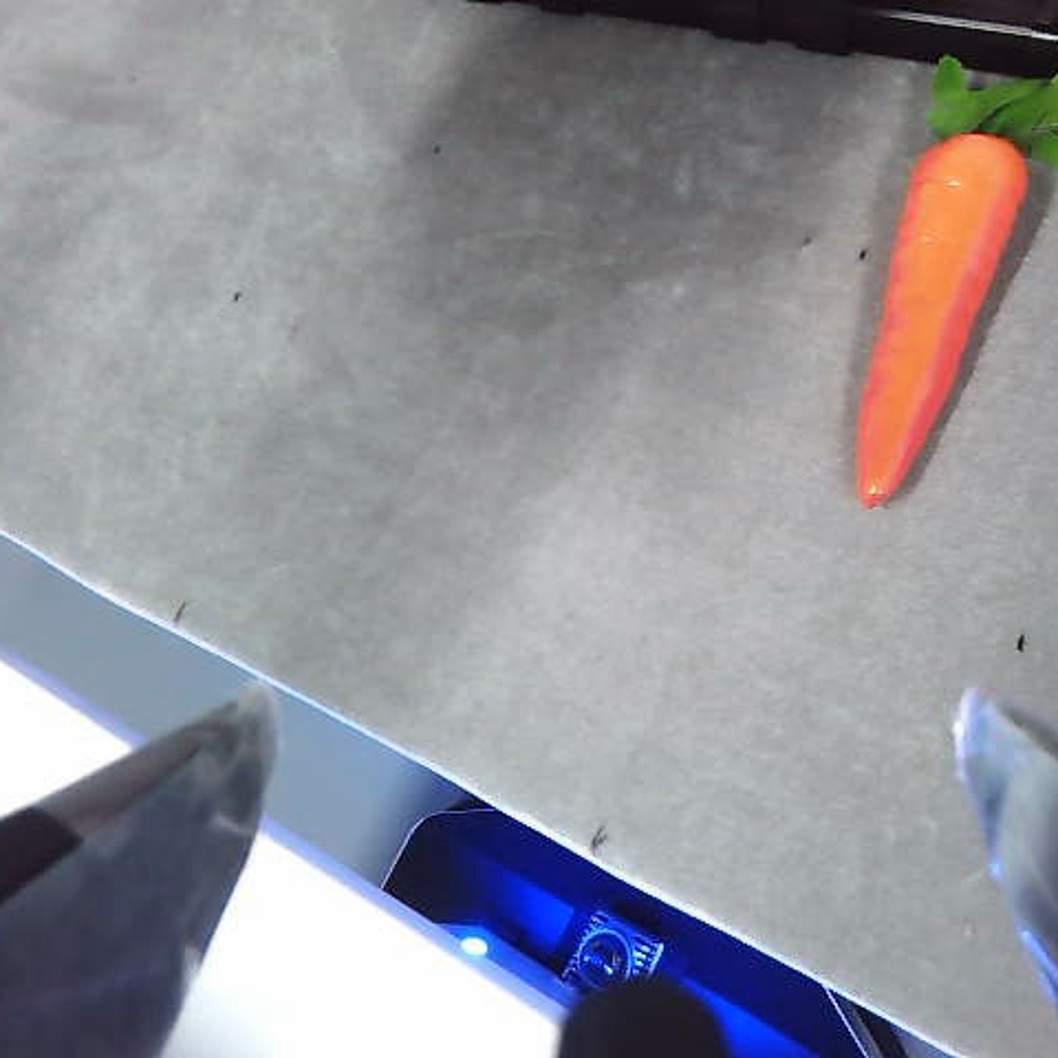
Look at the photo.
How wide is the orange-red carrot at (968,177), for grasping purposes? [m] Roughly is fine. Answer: 0.03 m
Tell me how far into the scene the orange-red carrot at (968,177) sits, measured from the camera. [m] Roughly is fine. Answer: 0.35 m
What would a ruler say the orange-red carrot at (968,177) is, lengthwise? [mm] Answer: 133 mm
